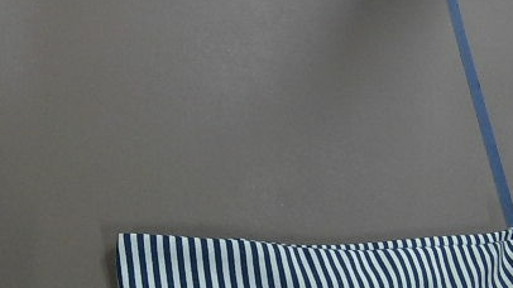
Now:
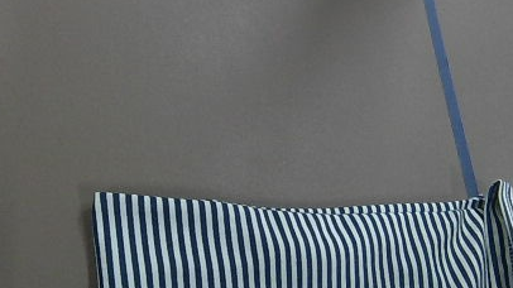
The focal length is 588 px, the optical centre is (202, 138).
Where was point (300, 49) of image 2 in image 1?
[325, 77]
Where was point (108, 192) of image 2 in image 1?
[131, 233]
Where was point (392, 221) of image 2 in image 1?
[428, 255]
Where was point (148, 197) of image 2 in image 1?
[173, 237]
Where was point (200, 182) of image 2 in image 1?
[226, 218]
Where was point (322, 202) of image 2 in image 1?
[355, 237]
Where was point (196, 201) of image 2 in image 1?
[223, 240]
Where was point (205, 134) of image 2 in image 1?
[230, 168]
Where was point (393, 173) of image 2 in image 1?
[427, 204]
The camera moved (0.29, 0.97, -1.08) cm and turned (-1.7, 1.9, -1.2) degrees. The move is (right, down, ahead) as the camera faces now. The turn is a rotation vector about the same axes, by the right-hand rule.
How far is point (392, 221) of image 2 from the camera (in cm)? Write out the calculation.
Same point in image 1: (428, 255)
Lens distortion: small
Corrected for the turn = (428, 255) rotated by (1.7, -1.9, 1.2) degrees = (402, 240)
Shift in y = 240 - 221 = 19 px
Pixels from centre = 240 - 138 = 102 px
Depth = (focal length · move down - pixels from centre · move ahead) / shift = (588 · 0.97 - 102 · (-1.08)) / 19 = (570.36 - (-110.16)) / 19 = 680.52 / 19 = 35.8 cm
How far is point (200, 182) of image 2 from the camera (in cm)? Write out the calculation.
Same point in image 1: (226, 218)
Lens distortion: small
Corrected for the turn = (226, 218) rotated by (1.7, -1.9, 1.2) degrees = (205, 201)
Shift in y = 201 - 182 = 19 px
Pixels from centre = 201 - 138 = 63 px
Depth = (focal length · move down - pixels from centre · move ahead) / shift = (588 · 0.97 - 63 · (-1.08)) / 19 = (570.36 - (-68.04)) / 19 = 638.4 / 19 = 33.6 cm
